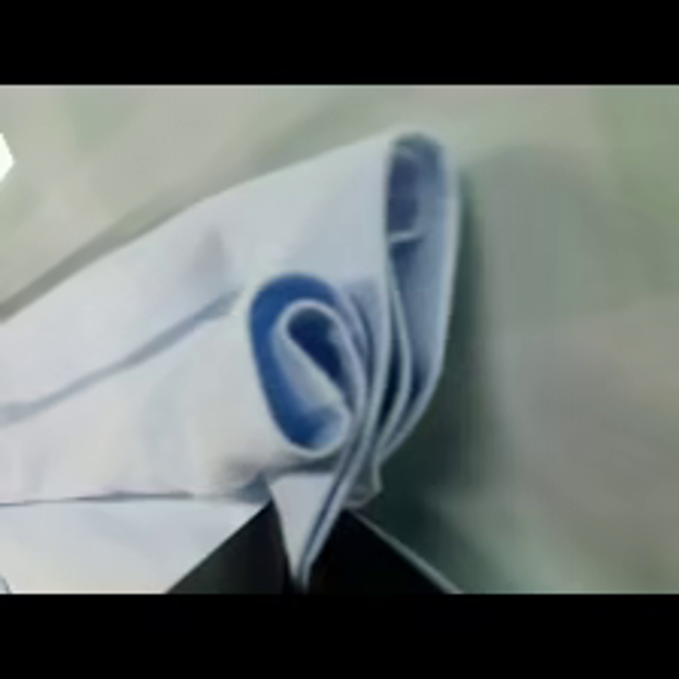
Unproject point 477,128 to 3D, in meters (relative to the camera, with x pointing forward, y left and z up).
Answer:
(0.129, -0.034, 0.046)

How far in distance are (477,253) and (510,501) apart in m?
0.055

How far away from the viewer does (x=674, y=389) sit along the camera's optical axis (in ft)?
0.389

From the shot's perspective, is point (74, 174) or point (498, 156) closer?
point (498, 156)

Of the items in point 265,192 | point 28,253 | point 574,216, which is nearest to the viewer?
point 574,216

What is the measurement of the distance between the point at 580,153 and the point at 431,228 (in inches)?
1.58

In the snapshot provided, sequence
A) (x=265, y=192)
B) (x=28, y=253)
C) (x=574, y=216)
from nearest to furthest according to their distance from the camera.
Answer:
(x=574, y=216) → (x=265, y=192) → (x=28, y=253)

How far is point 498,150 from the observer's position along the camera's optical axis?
12.7 centimetres

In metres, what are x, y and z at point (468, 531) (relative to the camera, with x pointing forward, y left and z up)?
(0.169, -0.042, -0.038)

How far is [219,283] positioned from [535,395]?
0.098 meters

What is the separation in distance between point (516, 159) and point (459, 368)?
49 mm

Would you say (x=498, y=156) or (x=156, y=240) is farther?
(x=156, y=240)

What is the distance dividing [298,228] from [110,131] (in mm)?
79

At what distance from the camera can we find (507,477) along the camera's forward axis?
151mm

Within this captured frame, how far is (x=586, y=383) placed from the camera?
0.429 ft

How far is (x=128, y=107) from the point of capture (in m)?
0.201

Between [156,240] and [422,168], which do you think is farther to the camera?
[156,240]

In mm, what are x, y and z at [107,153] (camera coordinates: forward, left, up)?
(217, 58, 70)

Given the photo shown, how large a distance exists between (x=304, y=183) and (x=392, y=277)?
33 millimetres

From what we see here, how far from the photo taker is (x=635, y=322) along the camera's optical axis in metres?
0.120

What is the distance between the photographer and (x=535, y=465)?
14.5cm

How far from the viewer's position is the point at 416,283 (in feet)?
0.517

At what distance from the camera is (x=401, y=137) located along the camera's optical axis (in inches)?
5.70
